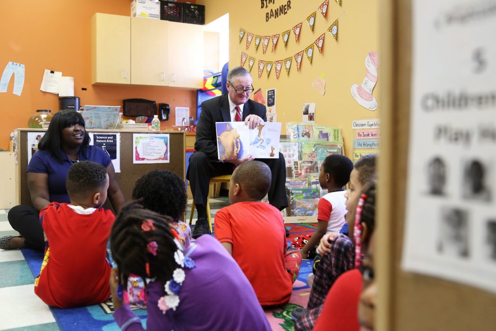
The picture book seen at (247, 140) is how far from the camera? 4774 millimeters
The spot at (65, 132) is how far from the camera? 4396 millimeters
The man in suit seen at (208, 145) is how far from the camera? 4896 millimeters
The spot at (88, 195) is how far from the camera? 3619 millimeters
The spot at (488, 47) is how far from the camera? 2118 millimeters
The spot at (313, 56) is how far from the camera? 5941 millimeters
